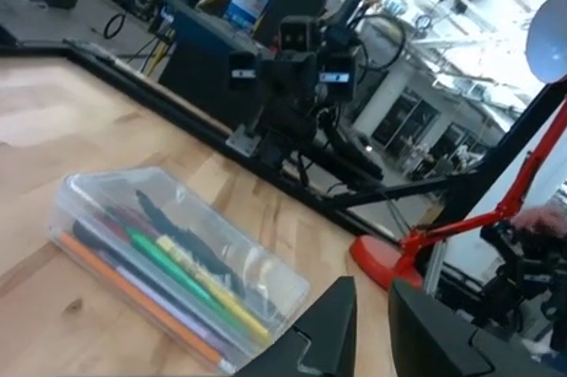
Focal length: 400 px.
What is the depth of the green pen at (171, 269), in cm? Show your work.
True span ≈ 12.2 cm
Endpoints: (126, 228), (233, 326)
Apparent span = √((233 − 126)² + (326 − 228)²) = 145 px
Distance from the camera = focal length × true span ÷ apparent span = 400 × 12.2 ÷ 145 = 33.7 cm
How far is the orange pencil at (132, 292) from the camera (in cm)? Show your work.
True span ≈ 15.6 cm
Endpoints: (60, 235), (228, 368)
Apparent span = √((228 − 60)² + (368 − 235)²) = 214 px
Distance from the camera = focal length × true span ÷ apparent span = 400 × 15.6 ÷ 214 = 29.2 cm
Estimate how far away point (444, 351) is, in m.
0.07
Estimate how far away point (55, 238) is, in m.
0.28
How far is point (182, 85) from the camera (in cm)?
92.8
